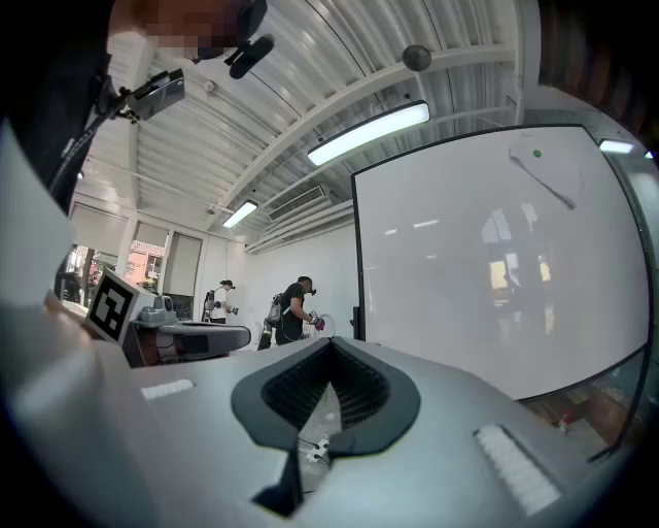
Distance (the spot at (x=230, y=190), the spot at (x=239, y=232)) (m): 1.90
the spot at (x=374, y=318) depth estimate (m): 0.49
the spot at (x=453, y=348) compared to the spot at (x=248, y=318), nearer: spot at (x=453, y=348)
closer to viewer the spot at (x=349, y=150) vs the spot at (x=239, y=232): spot at (x=349, y=150)
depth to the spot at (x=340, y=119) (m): 1.25
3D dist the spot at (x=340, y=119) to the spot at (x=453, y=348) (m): 1.91
